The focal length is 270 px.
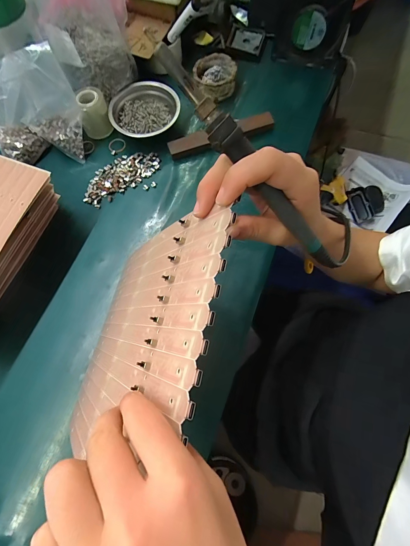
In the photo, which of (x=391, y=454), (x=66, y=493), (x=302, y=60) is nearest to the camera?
(x=66, y=493)

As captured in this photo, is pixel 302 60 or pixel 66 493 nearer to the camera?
pixel 66 493

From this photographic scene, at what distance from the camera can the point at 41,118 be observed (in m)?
0.489

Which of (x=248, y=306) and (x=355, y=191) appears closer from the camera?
(x=248, y=306)

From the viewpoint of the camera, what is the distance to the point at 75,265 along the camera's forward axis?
1.402 feet

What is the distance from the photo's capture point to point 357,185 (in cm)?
88.1

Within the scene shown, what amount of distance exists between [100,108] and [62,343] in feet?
1.398

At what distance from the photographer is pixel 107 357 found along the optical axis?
289mm

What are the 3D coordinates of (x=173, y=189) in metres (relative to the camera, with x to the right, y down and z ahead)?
(-0.059, -0.149, 0.480)

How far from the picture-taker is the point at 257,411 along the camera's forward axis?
0.448 meters

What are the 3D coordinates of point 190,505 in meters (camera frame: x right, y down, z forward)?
(-0.006, 0.094, 0.107)

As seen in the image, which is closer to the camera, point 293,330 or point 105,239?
point 105,239

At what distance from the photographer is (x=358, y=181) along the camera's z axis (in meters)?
0.882

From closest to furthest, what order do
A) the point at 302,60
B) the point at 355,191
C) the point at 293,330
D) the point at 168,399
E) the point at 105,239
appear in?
the point at 168,399
the point at 105,239
the point at 293,330
the point at 302,60
the point at 355,191

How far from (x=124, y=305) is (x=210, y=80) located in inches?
19.35

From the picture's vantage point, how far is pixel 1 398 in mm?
382

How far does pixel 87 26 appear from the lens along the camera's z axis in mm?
459

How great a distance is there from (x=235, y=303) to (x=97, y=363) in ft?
0.664

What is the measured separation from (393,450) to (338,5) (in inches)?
25.09

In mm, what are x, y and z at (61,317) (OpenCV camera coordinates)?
(-228, 71, 413)

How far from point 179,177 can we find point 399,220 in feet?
2.321

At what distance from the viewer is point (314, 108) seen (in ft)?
2.296

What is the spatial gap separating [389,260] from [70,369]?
0.456m
